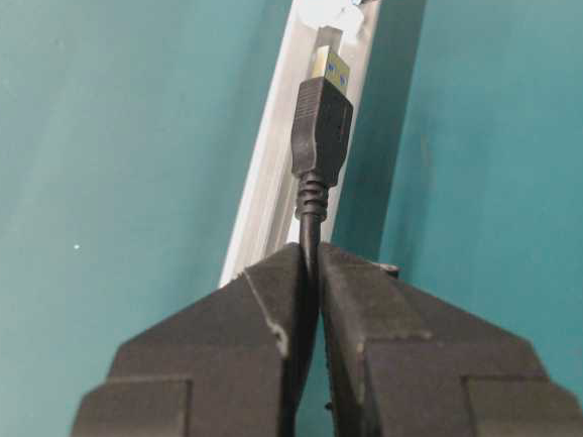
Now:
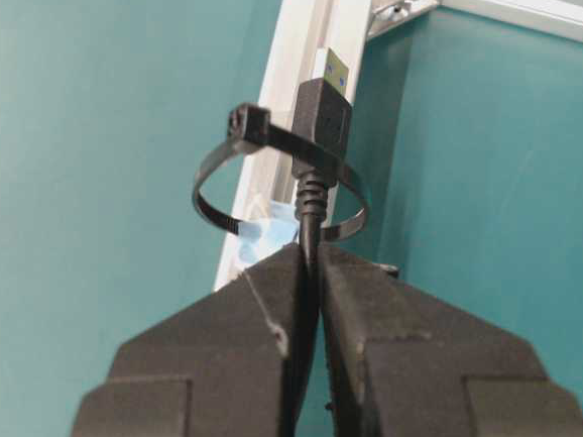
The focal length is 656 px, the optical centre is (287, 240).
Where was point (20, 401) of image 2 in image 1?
[115, 140]
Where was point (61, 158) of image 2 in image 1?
out of view
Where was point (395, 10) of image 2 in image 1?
out of view
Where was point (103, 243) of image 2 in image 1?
[181, 25]
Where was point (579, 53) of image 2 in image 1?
out of view
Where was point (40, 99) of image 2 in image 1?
out of view
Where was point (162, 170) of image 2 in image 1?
out of view
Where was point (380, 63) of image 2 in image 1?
out of view
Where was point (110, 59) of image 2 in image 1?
out of view
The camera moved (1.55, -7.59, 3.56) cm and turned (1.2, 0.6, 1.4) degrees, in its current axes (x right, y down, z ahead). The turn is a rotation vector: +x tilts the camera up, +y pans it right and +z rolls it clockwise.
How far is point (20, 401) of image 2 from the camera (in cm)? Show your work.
In image 1: (115, 140)
Lens distortion: small
Without the rotation = (115, 140) rotated by (-1.2, -0.6, -1.4) degrees = (106, 158)
Shift in y = 158 - 401 = -243 px
Pixels from centre = 158 - 240 = -82 px
Depth = (focal length · move down - pixels from centre · move ahead) / shift = (656 · (-7.59) - (-82) · 3.56) / (-243) = (-4979.04 - (-291.92)) / (-243) = -4687.12 / (-243) = 19.3 cm
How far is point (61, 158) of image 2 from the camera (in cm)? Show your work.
In image 1: out of view, so can't triangulate
Depth ≈ 22.2 cm
